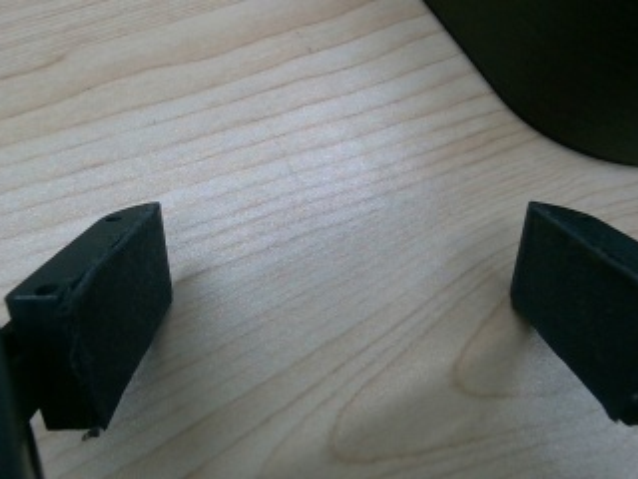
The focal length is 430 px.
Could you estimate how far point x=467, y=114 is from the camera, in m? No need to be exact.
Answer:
It's roughly 0.12 meters from the lens.
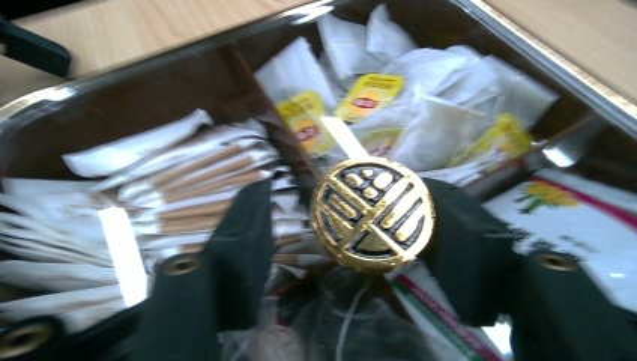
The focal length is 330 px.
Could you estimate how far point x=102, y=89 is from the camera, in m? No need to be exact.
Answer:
It's roughly 0.15 meters from the lens.
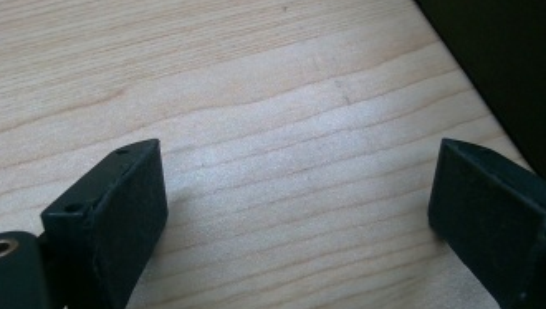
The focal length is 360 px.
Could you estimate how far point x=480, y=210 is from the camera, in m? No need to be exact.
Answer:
It's roughly 0.07 meters from the lens.
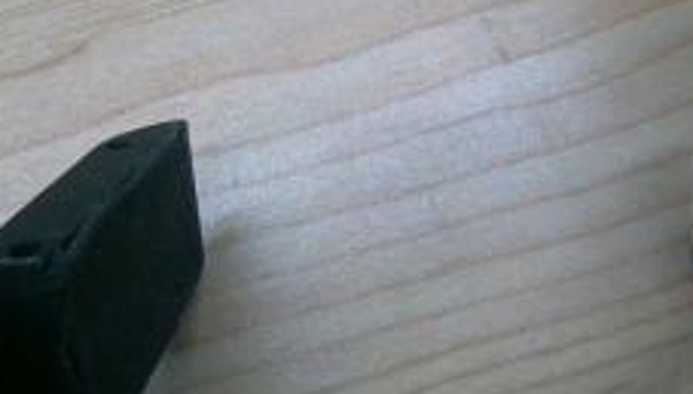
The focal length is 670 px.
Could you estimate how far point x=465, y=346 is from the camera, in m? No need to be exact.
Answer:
It's roughly 0.10 meters from the lens.
